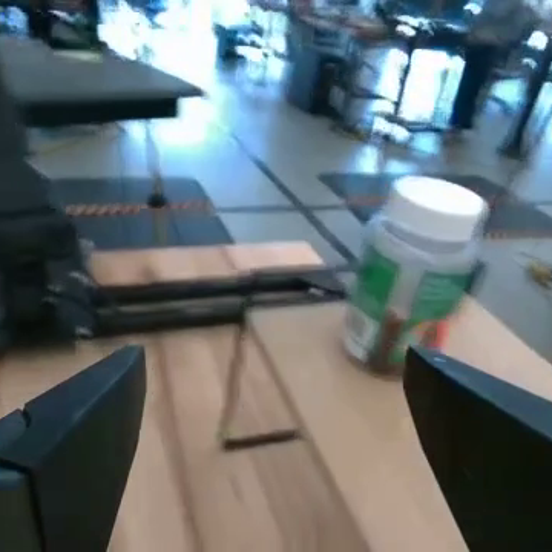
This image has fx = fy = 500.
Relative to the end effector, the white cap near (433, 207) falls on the right.
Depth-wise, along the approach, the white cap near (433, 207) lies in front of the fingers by 163 mm.
